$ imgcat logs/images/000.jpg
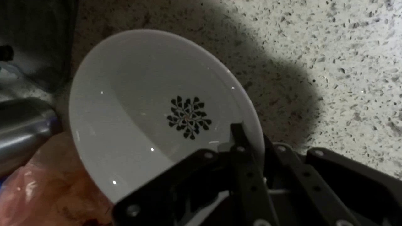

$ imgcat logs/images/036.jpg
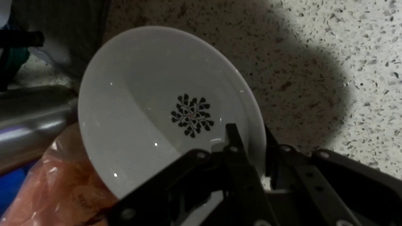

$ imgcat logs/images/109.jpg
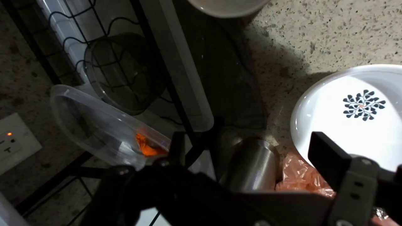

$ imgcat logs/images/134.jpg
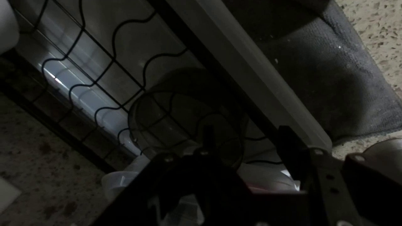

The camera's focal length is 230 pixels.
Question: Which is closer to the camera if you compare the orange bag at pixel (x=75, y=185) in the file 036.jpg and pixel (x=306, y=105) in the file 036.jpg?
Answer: Pixel (x=306, y=105) in the file 036.jpg

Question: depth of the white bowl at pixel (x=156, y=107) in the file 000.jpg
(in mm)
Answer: 209 millimeters

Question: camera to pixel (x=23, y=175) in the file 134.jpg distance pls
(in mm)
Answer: 264 millimeters

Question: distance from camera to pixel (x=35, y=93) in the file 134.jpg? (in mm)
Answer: 284 millimeters

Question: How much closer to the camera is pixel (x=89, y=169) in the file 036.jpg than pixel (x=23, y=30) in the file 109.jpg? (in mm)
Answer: 125 millimeters

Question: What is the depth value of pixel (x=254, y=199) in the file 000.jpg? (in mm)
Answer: 81 millimeters

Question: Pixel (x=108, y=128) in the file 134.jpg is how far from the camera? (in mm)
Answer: 301 millimeters

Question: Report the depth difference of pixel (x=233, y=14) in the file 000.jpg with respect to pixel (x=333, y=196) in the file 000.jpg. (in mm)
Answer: 102 millimeters

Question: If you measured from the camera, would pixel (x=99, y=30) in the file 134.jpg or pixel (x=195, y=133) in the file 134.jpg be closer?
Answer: Pixel (x=99, y=30) in the file 134.jpg

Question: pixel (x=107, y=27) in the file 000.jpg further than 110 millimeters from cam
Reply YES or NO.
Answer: YES

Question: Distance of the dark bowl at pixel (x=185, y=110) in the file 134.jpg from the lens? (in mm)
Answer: 235 millimeters

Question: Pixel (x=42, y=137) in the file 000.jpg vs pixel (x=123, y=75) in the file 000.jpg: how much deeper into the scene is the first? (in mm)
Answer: 71 millimeters

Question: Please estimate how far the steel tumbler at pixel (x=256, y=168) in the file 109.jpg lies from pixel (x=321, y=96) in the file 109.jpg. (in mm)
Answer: 131 millimeters

